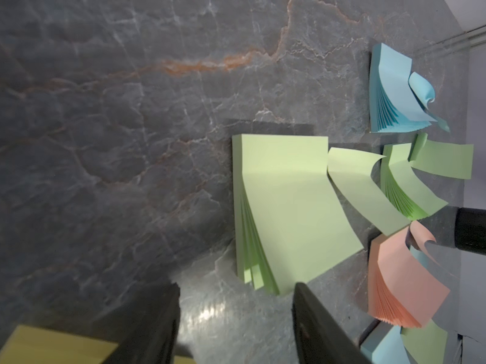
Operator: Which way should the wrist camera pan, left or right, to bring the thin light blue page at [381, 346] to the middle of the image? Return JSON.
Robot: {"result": "right"}
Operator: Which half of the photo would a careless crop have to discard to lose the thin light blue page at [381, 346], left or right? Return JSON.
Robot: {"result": "right"}
